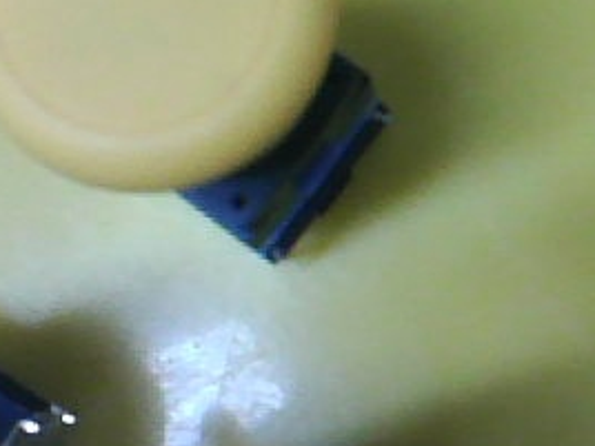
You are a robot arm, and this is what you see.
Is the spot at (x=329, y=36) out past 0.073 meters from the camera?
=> yes
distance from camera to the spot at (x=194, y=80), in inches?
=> Its depth is about 4 inches.
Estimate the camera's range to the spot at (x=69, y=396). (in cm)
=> 19 centimeters from the camera.
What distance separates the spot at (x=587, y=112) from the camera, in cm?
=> About 18 centimeters from the camera.
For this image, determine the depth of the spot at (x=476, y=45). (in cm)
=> Estimated at 19 centimeters.
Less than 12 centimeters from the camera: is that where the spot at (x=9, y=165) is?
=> no
